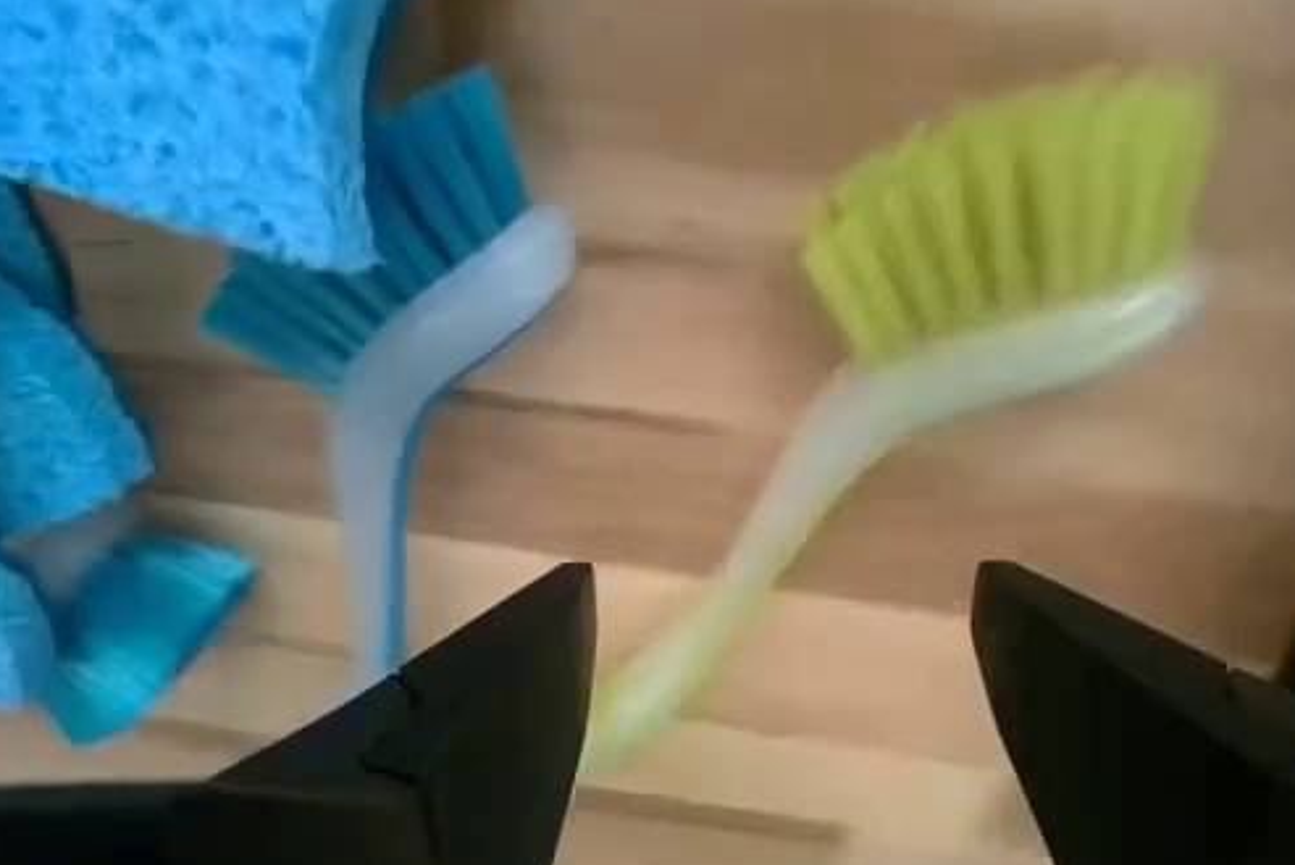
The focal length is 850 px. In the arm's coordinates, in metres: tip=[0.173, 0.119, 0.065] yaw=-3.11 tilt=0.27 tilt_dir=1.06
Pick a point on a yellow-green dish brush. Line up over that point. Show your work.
Yellow-green dish brush: pixel (965, 343)
Going straight down, the gripper lands at: (827, 322)
Gap right in the image ~ 0.024 m
Gap up in the image ~ 0.008 m (as if seen from straight overhead; perspective puts the point's pixel below the landing spot)
Image right, in the arm's axes = (cos(yaw), sin(yaw)) = (cos(-3.11), sin(-3.11)) = (-1.000, -0.032)
Image up, in the arm's axes = (-sin(yaw), cos(yaw)) = (0.032, -1.000)
Move = gap right * image right + gap up * image up = 0.024 * (-1.000, -0.032) + 0.008 * (0.032, -1.000) = (-0.024, -0.009) m
Goal = tip + move = (0.173, 0.119) + (-0.024, -0.009) = (0.149, 0.110) m
Distance to move = sqrt((-0.024)**2 + (-0.009)**2) = 0.026 m
Lined up before moving (within 0.02 m)? 0.026 >= 0.02, so no
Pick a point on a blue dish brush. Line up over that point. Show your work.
Blue dish brush: pixel (400, 372)
Going straight down, the gripper lands at: (827, 322)
Gap right in the image ~ -0.078 m
Gap up in the image ~ -0.002 m
Image right, in the arm's axes = (cos(yaw), sin(yaw)) = (cos(-3.11), sin(-3.11)) = (-1.000, -0.032)
Image up, in the arm's axes = (-sin(yaw), cos(yaw)) = (0.032, -1.000)
Move = gap right * image right + gap up * image up = -0.078 * (-1.000, -0.032) + (-0.002) * (0.032, -1.000) = (0.078, 0.004) m
Goal = tip + move = (0.173, 0.119) + (0.078, 0.004) = (0.251, 0.123) m
Distance to move = sqrt(0.078**2 + 0.004**2) = 0.078 m
Lined up before moving (within 0.02 m)? 0.078 >= 0.02, so no
